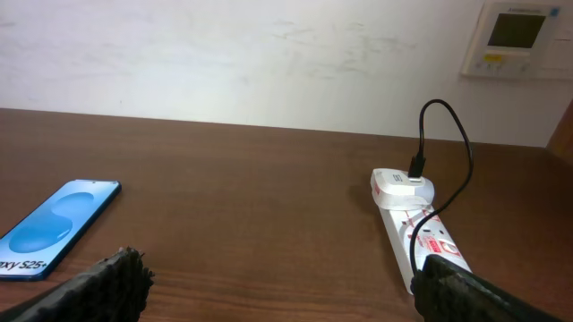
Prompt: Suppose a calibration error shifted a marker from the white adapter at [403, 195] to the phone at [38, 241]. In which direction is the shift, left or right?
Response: left

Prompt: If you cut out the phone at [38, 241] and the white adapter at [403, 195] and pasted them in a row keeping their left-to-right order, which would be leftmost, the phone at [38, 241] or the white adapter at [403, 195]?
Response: the phone

